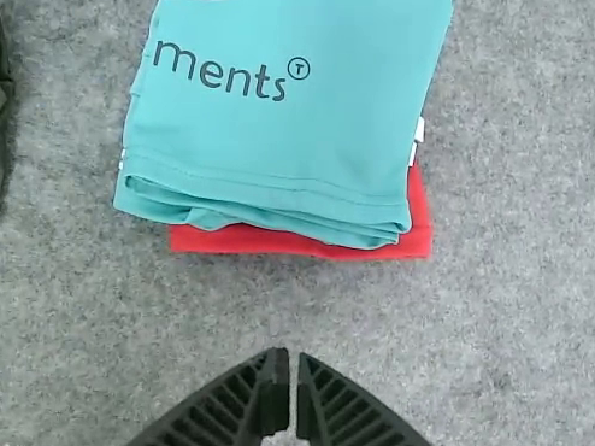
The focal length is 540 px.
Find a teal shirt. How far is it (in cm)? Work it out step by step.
Location: (292, 107)
Endpoints: (128, 111), (423, 124)
Apparent size = sqrt((423 - 128)^2 + (124 - 111)^2) = 295 px
Real size ≈ 14.8 cm
Depth = focal length * real size / apparent size = 540 * 14.8 / 295 = 27.1 cm
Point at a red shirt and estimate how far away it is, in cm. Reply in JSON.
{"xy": [292, 240], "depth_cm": 27.9}
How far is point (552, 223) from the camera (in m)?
0.370
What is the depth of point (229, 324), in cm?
30.0
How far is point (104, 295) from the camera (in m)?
0.281
